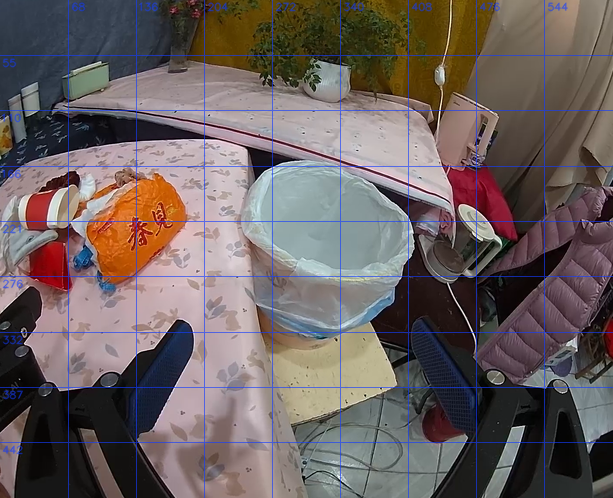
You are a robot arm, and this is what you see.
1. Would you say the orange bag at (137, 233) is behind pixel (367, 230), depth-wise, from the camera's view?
no
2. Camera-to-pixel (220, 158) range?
Pixel (220, 158) sits about 46.8 cm away.
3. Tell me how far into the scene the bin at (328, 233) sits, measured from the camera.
It's 54.0 cm away.
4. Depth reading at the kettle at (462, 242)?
About 68.6 cm from the camera.
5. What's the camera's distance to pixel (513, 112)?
70.8 cm or so.
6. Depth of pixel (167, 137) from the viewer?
The depth is 56.5 cm.
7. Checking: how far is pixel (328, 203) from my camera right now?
Somewhere near 50.2 cm.
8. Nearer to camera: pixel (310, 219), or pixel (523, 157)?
Pixel (310, 219).
